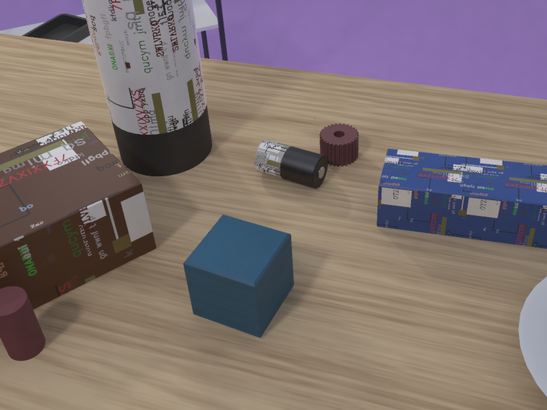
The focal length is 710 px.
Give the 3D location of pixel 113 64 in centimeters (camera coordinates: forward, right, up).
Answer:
(49.9, -11.3, 9.9)

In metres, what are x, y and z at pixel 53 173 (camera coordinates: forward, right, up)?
(0.469, -0.146, 0.021)

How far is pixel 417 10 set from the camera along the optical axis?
2.24m

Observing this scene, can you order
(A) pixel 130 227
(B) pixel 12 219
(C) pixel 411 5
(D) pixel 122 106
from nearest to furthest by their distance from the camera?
1. (B) pixel 12 219
2. (A) pixel 130 227
3. (D) pixel 122 106
4. (C) pixel 411 5

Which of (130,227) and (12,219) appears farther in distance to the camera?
(130,227)

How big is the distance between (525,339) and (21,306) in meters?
0.28

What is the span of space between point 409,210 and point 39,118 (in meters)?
0.35

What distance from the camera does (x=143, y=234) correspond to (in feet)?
1.57

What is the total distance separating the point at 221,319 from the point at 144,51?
19.3 cm

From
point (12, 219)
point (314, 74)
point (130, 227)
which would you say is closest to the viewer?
point (12, 219)

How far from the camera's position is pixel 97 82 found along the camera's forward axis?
677mm

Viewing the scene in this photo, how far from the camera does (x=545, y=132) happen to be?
571 mm

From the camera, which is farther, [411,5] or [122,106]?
[411,5]

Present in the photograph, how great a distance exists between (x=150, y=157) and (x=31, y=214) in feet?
0.42

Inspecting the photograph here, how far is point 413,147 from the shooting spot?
1.858 ft

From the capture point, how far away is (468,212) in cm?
46.8

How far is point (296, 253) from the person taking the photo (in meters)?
0.48

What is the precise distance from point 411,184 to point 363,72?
154.8 centimetres

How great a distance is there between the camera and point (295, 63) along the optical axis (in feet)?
6.67

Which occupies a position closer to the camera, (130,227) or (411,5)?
(130,227)

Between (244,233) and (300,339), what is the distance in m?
0.07

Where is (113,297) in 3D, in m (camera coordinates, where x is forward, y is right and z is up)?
(0.461, -0.104, -0.060)

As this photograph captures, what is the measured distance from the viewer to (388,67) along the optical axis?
1985 mm
